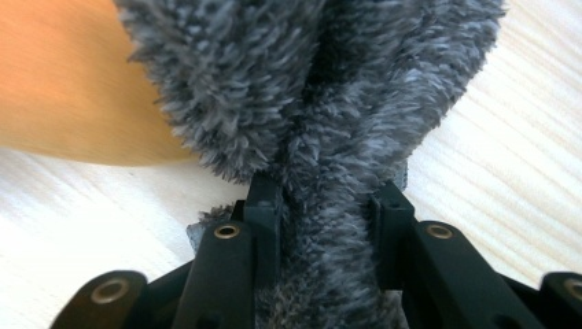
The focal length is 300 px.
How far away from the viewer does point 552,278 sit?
0.200 ft

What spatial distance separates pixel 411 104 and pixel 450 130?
0.304 feet

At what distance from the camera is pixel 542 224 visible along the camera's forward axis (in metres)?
0.149

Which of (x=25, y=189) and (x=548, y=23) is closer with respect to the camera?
(x=25, y=189)

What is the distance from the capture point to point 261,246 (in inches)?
2.94

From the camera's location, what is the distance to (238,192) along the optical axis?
12.9cm

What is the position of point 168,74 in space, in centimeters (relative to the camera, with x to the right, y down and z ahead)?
(-2.7, -2.0, 6.5)

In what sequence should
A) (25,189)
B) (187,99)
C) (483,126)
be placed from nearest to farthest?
(187,99) < (25,189) < (483,126)

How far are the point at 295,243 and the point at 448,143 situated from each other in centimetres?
10.9

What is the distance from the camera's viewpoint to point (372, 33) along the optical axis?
0.228ft

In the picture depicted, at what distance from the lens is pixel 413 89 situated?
75mm

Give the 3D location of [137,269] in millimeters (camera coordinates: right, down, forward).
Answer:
(-65, 45, 127)

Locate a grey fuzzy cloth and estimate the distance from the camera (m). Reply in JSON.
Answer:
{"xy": [323, 103], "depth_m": 0.079}

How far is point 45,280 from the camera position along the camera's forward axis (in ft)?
0.400

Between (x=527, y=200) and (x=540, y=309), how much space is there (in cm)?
11.3

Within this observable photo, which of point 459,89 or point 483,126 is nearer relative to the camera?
point 459,89

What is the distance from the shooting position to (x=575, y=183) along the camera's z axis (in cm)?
15.5
